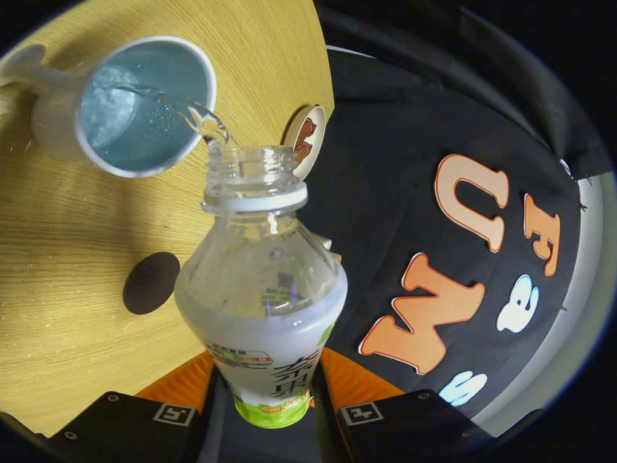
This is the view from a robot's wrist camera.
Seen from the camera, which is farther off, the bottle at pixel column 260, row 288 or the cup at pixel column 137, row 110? That's the cup.
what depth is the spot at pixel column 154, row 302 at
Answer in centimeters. I'd say 32.0 centimeters.
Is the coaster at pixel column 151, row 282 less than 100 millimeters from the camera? no
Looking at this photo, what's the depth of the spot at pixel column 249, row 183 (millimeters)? Close to 68 millimeters.
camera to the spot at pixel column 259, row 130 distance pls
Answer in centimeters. Approximately 40.4 centimeters.
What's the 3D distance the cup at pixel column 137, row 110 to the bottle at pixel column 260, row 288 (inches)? My estimate is 7.9 inches.
